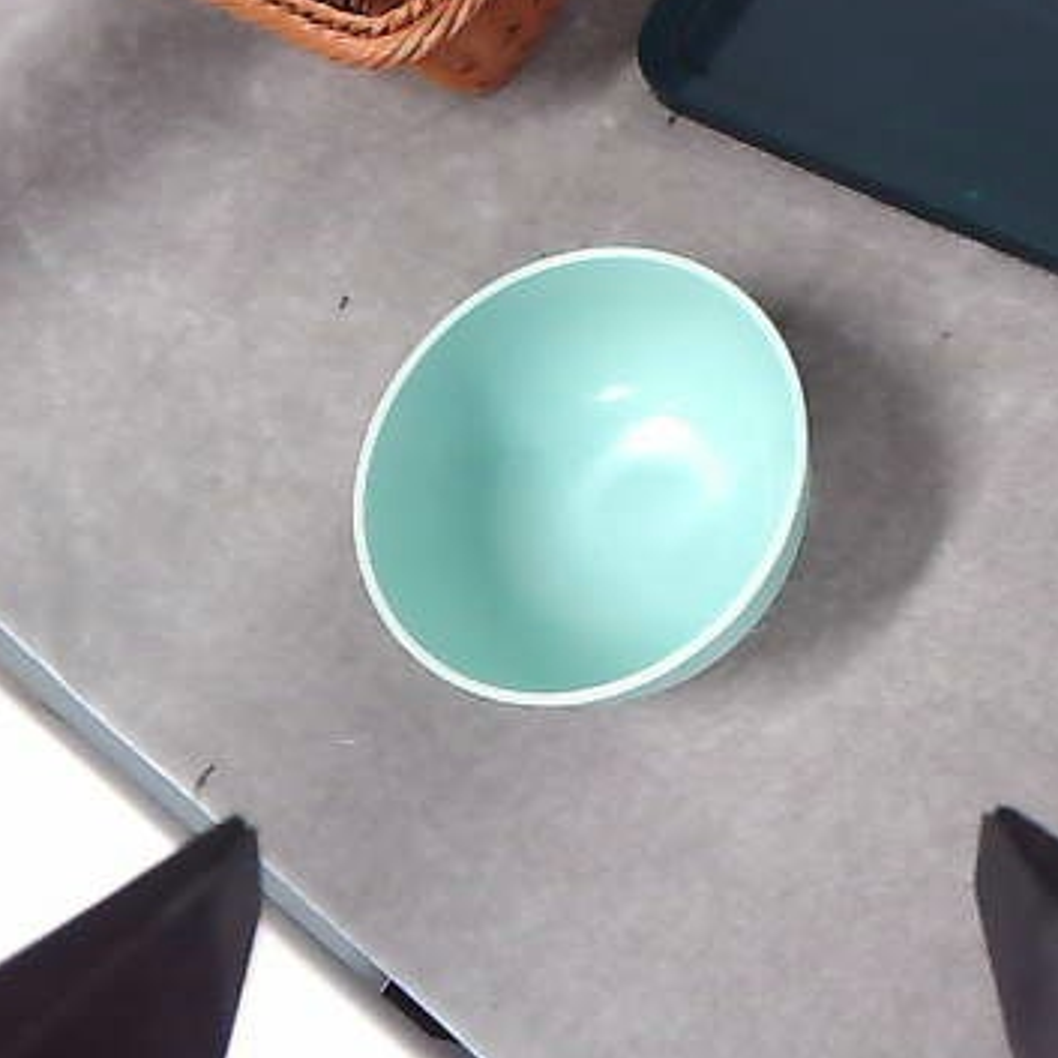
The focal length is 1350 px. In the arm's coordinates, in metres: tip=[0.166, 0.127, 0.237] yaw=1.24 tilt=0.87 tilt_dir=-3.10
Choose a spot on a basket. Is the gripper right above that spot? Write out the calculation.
Basket: pixel (457, 13)
Spot straight below the gripper: (984, 1031)
Offset right in the picture ≈ -0.110 m
Offset up in the picture ≈ 0.270 m
Picture right, in the arm's axes = (cos(yaw), sin(yaw)) = (cos(1.24), sin(1.24)) = (0.325, 0.946)
Picture up, in the arm's axes = (-sin(yaw), cos(yaw)) = (-0.946, 0.325)
Move = offset right × picture right + offset up × picture up = -0.110 × (0.325, 0.946) + 0.270 × (-0.946, 0.325) = (-0.291, -0.016) m
Goal = tip + move = (0.166, 0.127) + (-0.291, -0.016) = (-0.125, 0.111) m
Distance to move = √((-0.291)² + (-0.016)²) = 0.291 m
Lined up (within 0.02 m)? 0.291 ≥ 0.02, so no
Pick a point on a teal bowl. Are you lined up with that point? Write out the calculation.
Teal bowl: pixel (582, 460)
Spot straight below the gripper: (984, 1031)
Offset right in the picture ≈ -0.094 m
Offset up in the picture ≈ 0.153 m
Picture right, in the arm's axes = (cos(yaw), sin(yaw)) = (cos(1.24), sin(1.24)) = (0.325, 0.946)
Picture up, in the arm's axes = (-sin(yaw), cos(yaw)) = (-0.946, 0.325)
Move = offset right × picture right + offset up × picture up = -0.094 × (0.325, 0.946) + 0.153 × (-0.946, 0.325) = (-0.175, -0.039) m
Goal = tip + move = (0.166, 0.127) + (-0.175, -0.039) = (-0.009, 0.088) m
Distance to move = √((-0.175)² + (-0.039)²) = 0.179 m
Lined up (within 0.02 m)? 0.179 ≥ 0.02, so no
